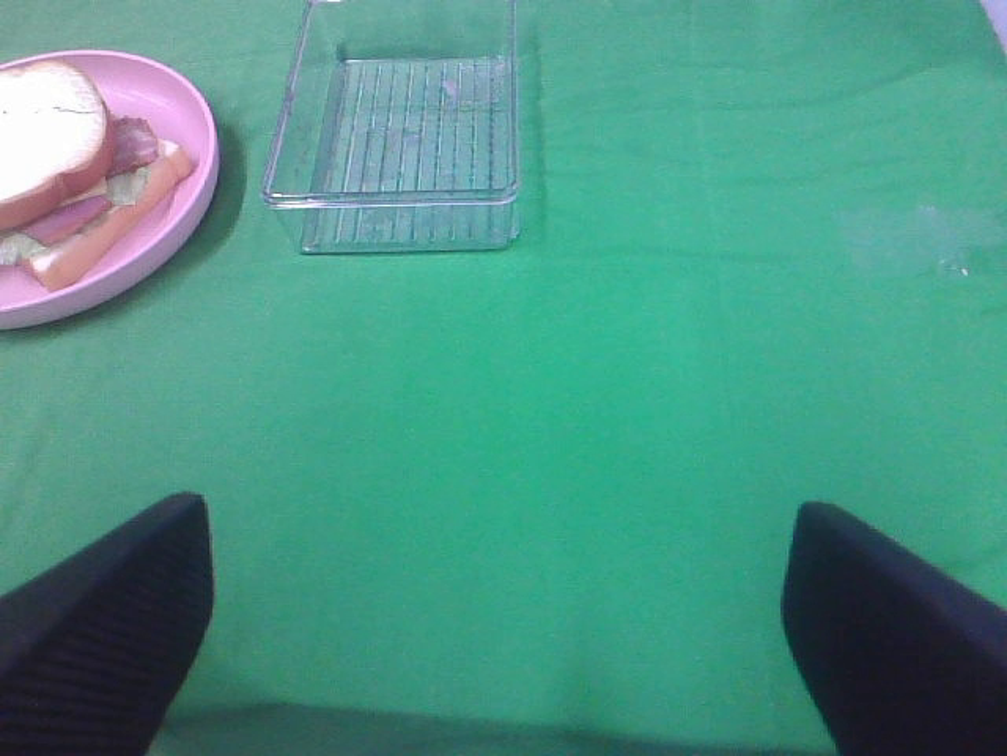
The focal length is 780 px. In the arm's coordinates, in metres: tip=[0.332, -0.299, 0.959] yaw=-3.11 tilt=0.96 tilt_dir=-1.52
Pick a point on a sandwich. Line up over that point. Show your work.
Sandwich: at (55, 158)
Spot straight below the gripper: (501, 751)
Offset right in the image ≈ -0.232 m
Offset up in the image ≈ 0.278 m
Image right, in the arm's axes = (cos(yaw), sin(yaw)) = (cos(-3.11), sin(-3.11)) = (-1.000, -0.032)
Image up, in the arm's axes = (-sin(yaw), cos(yaw)) = (0.032, -1.000)
Move = offset right × image right + offset up × image up = -0.232 × (-1.000, -0.032) + 0.278 × (0.032, -1.000) = (0.241, -0.271) m
Target = tip + move = (0.332, -0.299) + (0.241, -0.271) = (0.573, -0.570) m
Length of the move = √(0.241² + (-0.271)²) = 0.363 m
Lined up before moving (within 0.02 m)? 0.363 ≥ 0.02, so no
